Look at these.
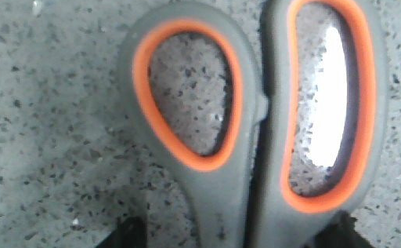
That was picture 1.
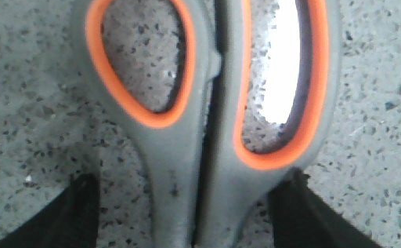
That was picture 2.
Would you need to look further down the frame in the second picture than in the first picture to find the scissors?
no
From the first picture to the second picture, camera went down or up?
down
